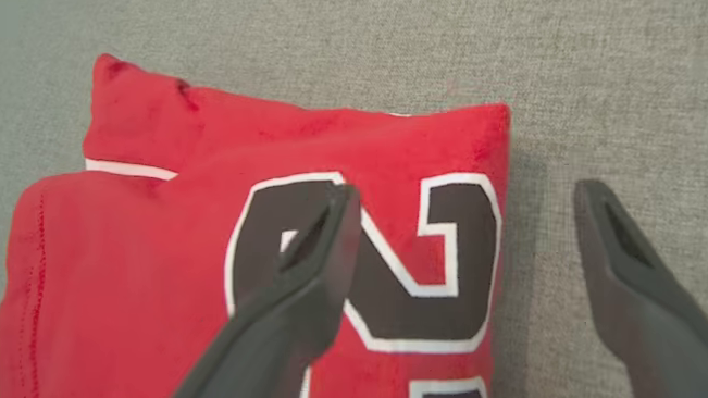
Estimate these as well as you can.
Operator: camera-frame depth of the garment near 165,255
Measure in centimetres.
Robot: It's roughly 18.8 cm from the lens.
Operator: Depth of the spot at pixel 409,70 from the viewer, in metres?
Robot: Roughly 0.182 m from the viewpoint.
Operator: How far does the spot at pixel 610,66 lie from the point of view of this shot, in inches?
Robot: That's 5.5 in.
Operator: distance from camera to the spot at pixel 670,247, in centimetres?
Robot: Estimated at 12.1 cm.
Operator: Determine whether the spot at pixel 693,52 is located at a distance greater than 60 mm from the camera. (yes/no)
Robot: Yes
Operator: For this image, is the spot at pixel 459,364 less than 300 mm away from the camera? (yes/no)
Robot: Yes
